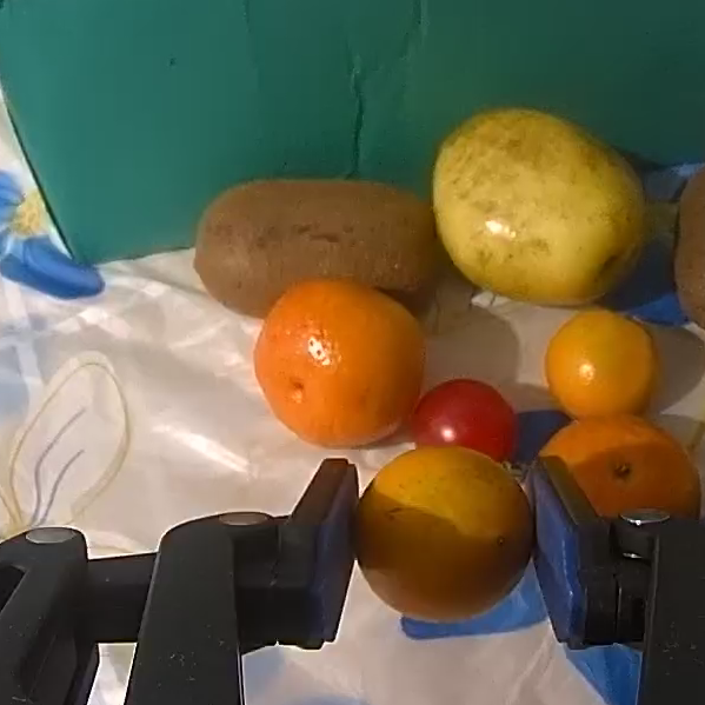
Operator: Turn the image upside down: which of the small orange tomato at pixel (600, 358) or the pear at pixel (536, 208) would now appear lower?
1) the small orange tomato
2) the pear
Robot: 2)
Operator: Pushing the pear rightward: does that bring it nearer the image centre?
1) yes
2) no
Robot: 2)
